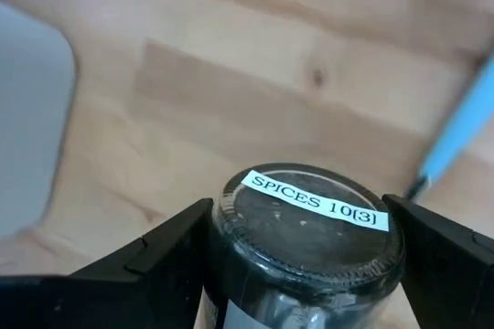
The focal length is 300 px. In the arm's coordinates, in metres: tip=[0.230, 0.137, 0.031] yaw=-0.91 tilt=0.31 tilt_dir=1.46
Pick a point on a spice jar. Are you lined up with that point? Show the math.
Spice jar: at (305, 233)
Going straight down, the gripper lands at: (304, 215)
Error right in the image ≈ 0.004 m
Error up in the image ≈ 0.004 m
Image right, in the arm's axes = (cos(yaw), sin(yaw)) = (cos(-0.91), sin(-0.91)) = (0.614, -0.790)
Image up, in the arm's axes = (-sin(yaw), cos(yaw)) = (0.790, 0.614)
Move = error right · image right + error up · image up = 0.004 · (0.614, -0.790) + 0.004 · (0.790, 0.614) = (0.006, -0.001) m
New position = tip + move = (0.230, 0.137) + (0.006, -0.001) = (0.236, 0.136) m
Length of the move = √(0.006² + (-0.001)²) = 0.006 m
Lined up (within 0.02 m)? 0.006 < 0.02, so yes
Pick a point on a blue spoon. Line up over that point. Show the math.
Blue spoon: at (483, 96)
Going straight down, the gripper lands at: (304, 215)
Error right in the image ≈ 0.071 m
Error up in the image ≈ 0.044 m
Image right, in the arm's axes = (cos(yaw), sin(yaw)) = (cos(-0.91), sin(-0.91)) = (0.614, -0.790)
Image up, in the arm's axes = (-sin(yaw), cos(yaw)) = (0.790, 0.614)
Move = error right · image right + error up · image up = 0.071 · (0.614, -0.790) + 0.044 · (0.790, 0.614) = (0.078, -0.029) m
New position = tip + move = (0.230, 0.137) + (0.078, -0.029) = (0.308, 0.108) m
Length of the move = √(0.078² + (-0.029)²) = 0.083 m
Lined up already (within 0.02 m)? 0.083 ≥ 0.02, so no
